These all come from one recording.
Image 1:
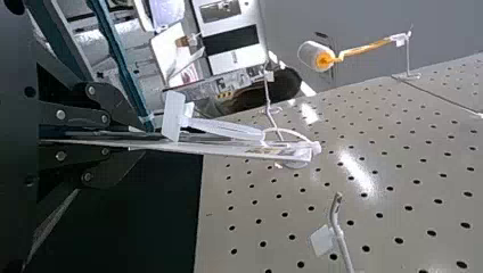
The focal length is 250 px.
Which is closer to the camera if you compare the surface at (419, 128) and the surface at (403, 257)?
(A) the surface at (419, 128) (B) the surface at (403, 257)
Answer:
(B)
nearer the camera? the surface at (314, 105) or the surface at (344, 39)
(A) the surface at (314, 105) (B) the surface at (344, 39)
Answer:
(A)
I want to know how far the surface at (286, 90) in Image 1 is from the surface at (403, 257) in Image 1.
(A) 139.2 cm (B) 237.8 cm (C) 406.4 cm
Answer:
(A)
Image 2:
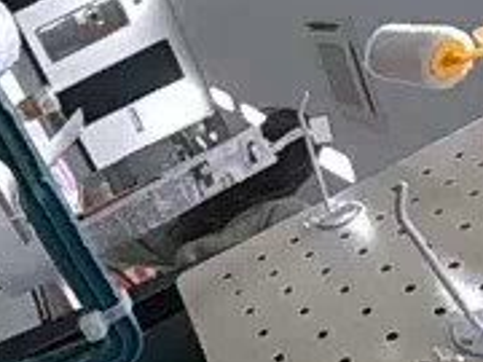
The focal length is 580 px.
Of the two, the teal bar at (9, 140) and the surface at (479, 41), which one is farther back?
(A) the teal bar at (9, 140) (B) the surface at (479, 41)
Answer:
(B)
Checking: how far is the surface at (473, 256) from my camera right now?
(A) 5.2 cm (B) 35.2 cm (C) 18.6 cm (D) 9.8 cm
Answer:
(B)
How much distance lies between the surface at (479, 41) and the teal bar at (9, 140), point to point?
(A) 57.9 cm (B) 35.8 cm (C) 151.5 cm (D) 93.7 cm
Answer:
(B)
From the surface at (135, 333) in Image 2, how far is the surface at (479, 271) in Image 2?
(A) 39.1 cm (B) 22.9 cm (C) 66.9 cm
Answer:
(B)
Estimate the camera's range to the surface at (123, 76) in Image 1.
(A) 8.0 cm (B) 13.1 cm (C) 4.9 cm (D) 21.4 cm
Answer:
(D)
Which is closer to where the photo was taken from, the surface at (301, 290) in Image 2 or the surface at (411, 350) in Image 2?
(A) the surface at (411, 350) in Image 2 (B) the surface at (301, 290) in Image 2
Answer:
(A)
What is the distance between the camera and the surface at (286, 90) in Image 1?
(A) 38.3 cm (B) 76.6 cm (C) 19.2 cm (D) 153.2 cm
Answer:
(D)
